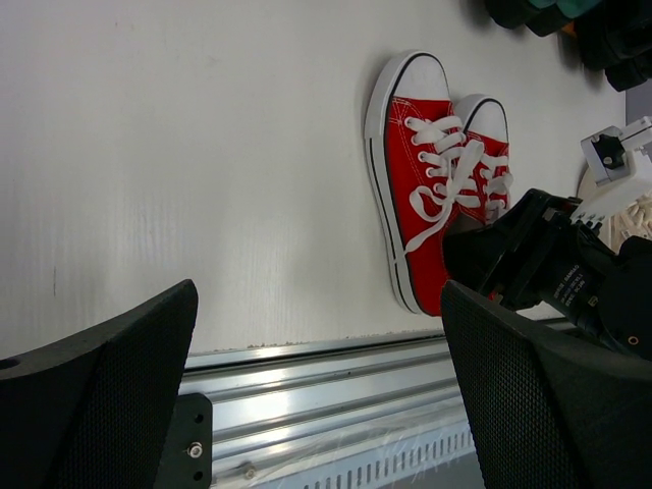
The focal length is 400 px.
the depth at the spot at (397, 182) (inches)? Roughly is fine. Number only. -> 14
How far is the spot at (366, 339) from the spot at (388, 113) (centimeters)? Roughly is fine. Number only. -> 21
